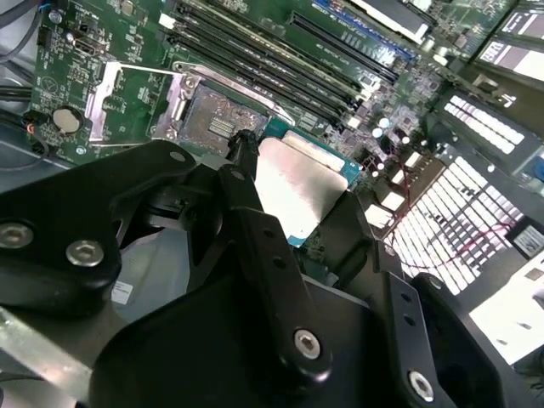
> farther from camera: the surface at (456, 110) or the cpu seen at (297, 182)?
surface at (456, 110)
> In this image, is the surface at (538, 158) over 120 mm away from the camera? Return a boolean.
true
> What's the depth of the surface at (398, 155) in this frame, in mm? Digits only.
289
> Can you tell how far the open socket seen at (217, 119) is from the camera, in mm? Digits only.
270
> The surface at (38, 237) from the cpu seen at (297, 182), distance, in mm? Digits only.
108
